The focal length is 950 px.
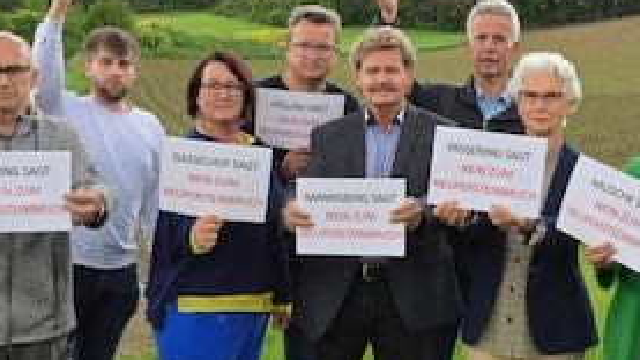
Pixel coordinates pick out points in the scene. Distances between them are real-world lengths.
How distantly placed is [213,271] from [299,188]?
55 centimetres

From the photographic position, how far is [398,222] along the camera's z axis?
403 centimetres

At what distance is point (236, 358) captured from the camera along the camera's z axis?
443cm

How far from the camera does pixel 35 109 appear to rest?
14.7 feet

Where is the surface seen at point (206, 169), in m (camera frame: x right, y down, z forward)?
(-0.49, -0.05, 4.16)

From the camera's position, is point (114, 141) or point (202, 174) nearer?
point (202, 174)

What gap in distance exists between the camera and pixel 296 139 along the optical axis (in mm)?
4787

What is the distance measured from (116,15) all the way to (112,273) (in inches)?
1859

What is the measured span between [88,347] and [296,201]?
1.65 metres

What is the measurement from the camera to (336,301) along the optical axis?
13.7 ft

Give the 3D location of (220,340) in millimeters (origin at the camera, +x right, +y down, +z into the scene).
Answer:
(-431, 701, 4275)

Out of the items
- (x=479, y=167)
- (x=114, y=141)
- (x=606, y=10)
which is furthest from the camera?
(x=606, y=10)

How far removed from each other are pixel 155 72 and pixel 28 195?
39539mm

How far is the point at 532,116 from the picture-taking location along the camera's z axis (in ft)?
13.2

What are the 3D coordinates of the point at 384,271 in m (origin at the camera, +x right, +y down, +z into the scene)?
(0.29, 0.40, 4.21)

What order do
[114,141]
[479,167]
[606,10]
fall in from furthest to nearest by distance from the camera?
[606,10]
[114,141]
[479,167]

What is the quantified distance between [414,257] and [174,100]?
27.7 metres

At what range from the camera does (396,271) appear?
4184 mm

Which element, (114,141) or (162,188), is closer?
(162,188)

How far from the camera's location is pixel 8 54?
4163mm

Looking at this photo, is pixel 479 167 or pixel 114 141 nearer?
pixel 479 167

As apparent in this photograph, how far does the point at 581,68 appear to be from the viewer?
49170 millimetres

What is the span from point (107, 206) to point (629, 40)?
59416mm
